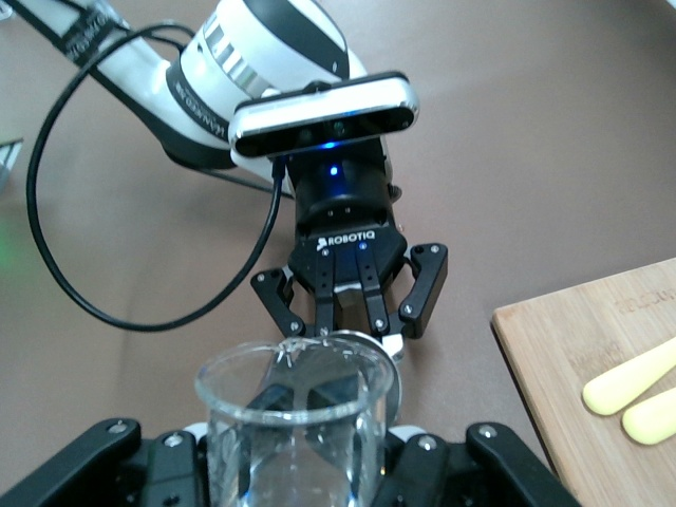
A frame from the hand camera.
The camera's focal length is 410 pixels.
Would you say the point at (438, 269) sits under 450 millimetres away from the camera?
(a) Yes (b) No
a
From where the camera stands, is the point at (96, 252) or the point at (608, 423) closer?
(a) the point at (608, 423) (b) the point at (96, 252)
a
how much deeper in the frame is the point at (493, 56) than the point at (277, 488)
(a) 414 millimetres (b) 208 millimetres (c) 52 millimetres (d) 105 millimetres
a
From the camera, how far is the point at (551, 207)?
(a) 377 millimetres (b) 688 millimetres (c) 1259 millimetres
a
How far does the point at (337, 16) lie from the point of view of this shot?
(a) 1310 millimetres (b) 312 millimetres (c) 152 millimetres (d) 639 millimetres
d
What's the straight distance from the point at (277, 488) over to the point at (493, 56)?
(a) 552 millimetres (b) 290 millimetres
a
